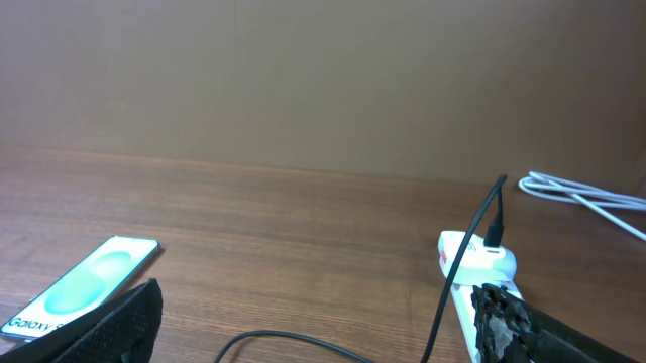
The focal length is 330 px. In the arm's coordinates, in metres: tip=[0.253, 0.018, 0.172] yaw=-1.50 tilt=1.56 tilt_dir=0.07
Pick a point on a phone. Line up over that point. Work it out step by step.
Phone: pixel (91, 282)
Spot straight below the gripper: below the picture
Error right in the picture: about -0.229 m
Error up in the picture: about 0.187 m
Picture right, in the arm's axes = (cos(yaw), sin(yaw)) = (cos(-1.50), sin(-1.50)) = (0.071, -0.997)
Picture up, in the arm's axes = (-sin(yaw), cos(yaw)) = (0.997, 0.071)
Move = error right * picture right + error up * picture up = -0.229 * (0.071, -0.997) + 0.187 * (0.997, 0.071) = (0.170, 0.242) m
Target = tip + move = (0.253, 0.018) + (0.170, 0.242) = (0.423, 0.260) m
Distance to move = sqrt(0.170^2 + 0.242^2) = 0.296 m
Lined up already (within 0.02 m)? 0.296 >= 0.02, so no
